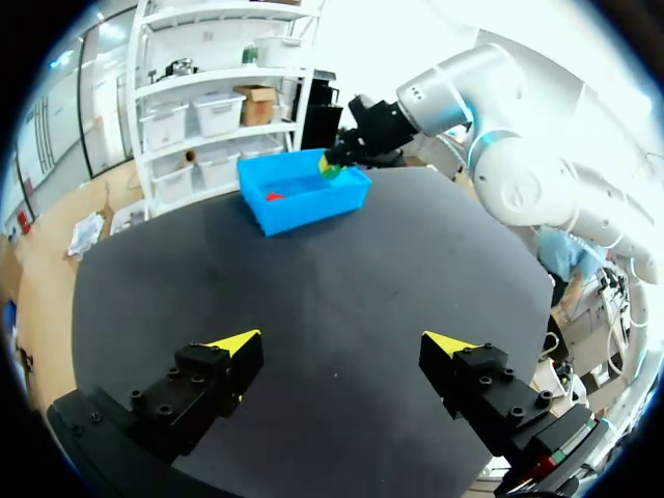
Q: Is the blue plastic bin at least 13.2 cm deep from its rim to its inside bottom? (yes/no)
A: No
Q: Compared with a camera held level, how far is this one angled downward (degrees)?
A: 45°
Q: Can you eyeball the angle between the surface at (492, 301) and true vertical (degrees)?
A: 90°
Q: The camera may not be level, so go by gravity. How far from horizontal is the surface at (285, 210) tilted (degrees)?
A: 88°
